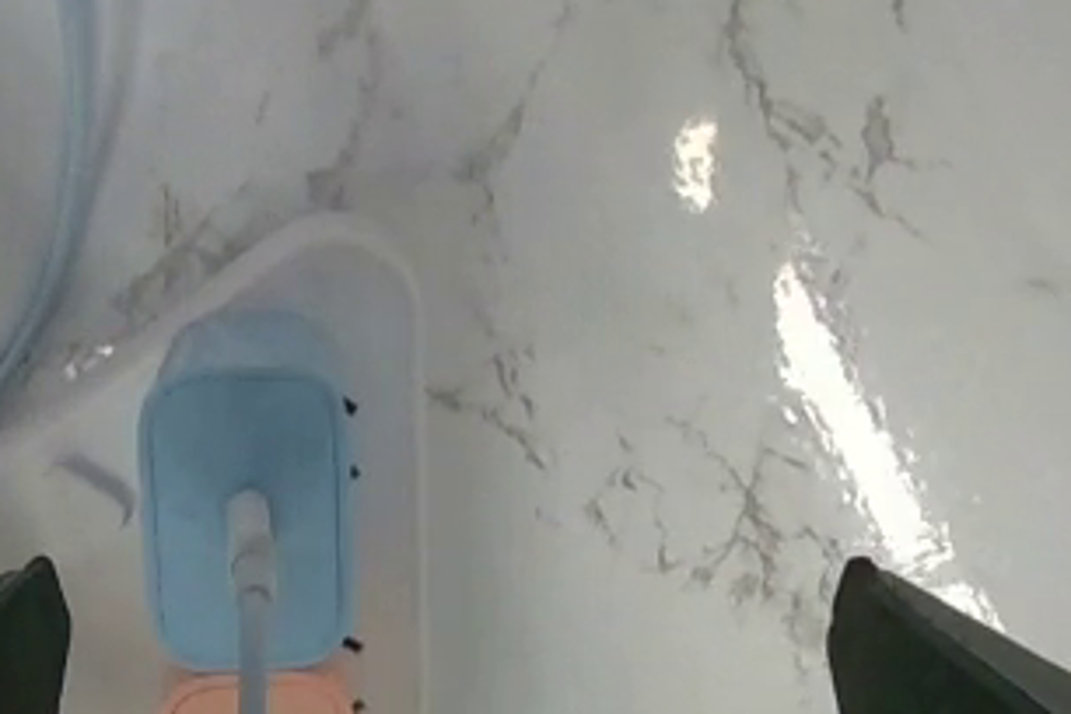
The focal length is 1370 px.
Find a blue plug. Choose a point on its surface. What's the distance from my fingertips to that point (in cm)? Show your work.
Where the fingertips would meet: pixel (441, 604), depth ≈ 14.9 cm
Blue plug: pixel (243, 411), depth ≈ 17.8 cm
Ahead = object depth - fingertip depth = 17.8 - 14.9 = 2.9 cm
Right of the fingertips ≈ -2.6 cm
Down from the fingertips ≈ -2.1 cm
Distance = sqrt(ahead^2 + right^2 + down^2) = sqrt(2.9^2 + (-2.6)^2 + (-2.1)^2) = 4.4 cm
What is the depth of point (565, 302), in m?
0.247
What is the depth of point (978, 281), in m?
0.239
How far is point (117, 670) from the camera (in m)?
0.228
